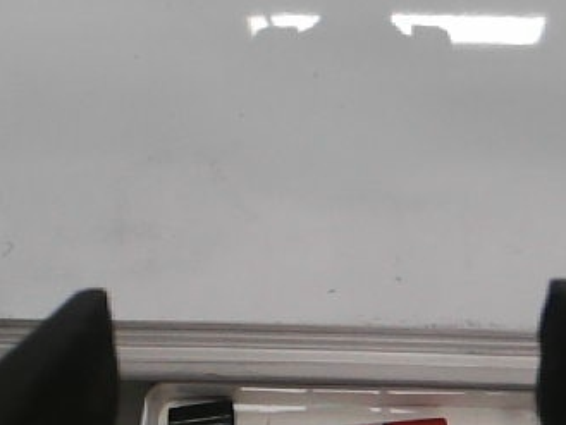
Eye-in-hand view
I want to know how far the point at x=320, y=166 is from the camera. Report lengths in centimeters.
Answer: 27cm
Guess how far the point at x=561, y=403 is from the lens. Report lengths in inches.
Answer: 4in
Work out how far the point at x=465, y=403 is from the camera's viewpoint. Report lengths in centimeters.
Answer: 29cm
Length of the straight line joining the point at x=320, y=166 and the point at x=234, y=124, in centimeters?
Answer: 3cm
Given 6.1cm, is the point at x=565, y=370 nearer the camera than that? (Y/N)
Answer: N
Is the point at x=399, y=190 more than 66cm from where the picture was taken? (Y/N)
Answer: N
